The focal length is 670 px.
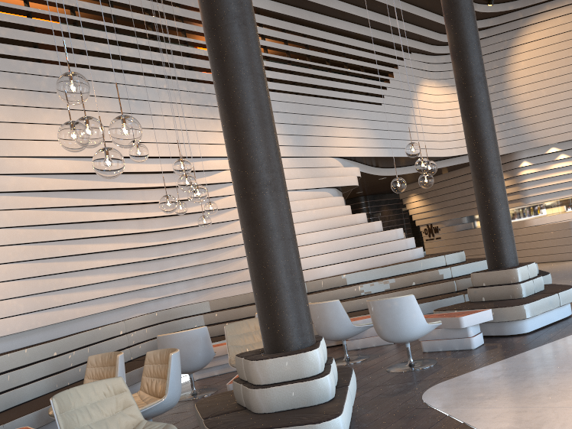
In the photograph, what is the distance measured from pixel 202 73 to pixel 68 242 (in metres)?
3.26

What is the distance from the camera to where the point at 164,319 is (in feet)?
31.0

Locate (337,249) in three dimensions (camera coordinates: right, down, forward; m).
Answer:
(0.79, 0.54, 10.33)

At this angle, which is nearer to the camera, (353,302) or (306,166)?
(353,302)

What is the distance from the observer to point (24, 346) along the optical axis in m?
7.13

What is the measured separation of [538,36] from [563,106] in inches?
65.7

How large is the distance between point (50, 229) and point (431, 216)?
1406 cm

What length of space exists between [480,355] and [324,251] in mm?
3932

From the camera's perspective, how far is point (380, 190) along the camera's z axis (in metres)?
20.6

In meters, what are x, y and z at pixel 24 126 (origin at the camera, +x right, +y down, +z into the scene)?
(-2.76, -0.92, 7.34)

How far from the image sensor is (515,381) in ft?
17.6

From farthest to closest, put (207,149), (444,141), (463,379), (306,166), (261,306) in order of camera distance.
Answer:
(444,141), (306,166), (207,149), (463,379), (261,306)

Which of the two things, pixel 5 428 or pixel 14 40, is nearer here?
pixel 5 428

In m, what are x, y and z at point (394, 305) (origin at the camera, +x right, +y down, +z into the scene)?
(1.06, 0.89, 6.54)

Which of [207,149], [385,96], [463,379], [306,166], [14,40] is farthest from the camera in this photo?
[385,96]

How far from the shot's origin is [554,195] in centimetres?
1606

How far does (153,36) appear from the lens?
362 inches

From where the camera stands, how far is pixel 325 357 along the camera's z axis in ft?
15.9

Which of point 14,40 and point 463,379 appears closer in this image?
point 463,379

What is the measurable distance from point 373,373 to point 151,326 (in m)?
3.71

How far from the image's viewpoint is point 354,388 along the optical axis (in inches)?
201

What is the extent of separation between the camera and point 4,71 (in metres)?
7.32

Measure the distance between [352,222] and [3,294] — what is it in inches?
223
